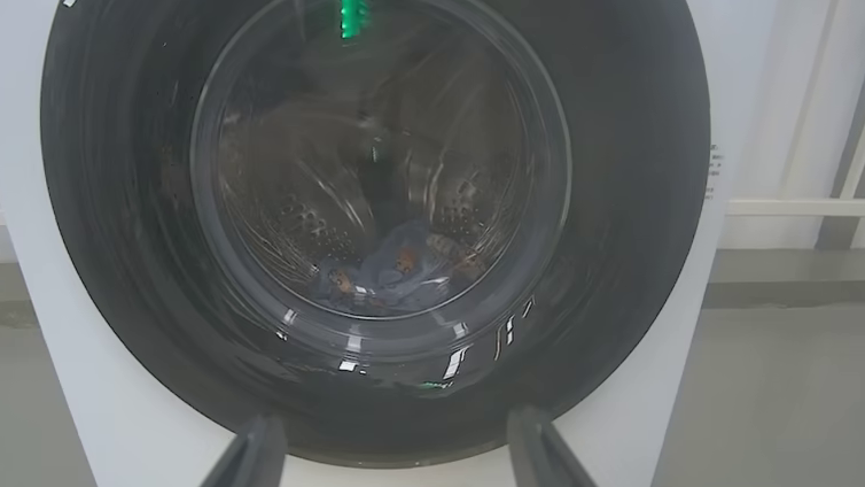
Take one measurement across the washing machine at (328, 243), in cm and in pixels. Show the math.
Physical size ≈ 58.5 cm
Edges: (14, 243), (715, 243)
Apparent size = 715 − 14 = 701 px
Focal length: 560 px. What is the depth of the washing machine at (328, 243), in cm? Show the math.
Distance from the camera = focal length × physical size ÷ apparent size = 560 × 58.5 ÷ 701 = 46.7 cm
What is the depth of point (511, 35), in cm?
39.3
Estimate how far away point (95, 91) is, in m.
0.371
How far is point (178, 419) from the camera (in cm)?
51.9
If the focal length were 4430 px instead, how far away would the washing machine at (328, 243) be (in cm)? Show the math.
Distance from the camera = focal length × physical size ÷ apparent size = 4430 × 58.5 ÷ 701 = 369.7 cm
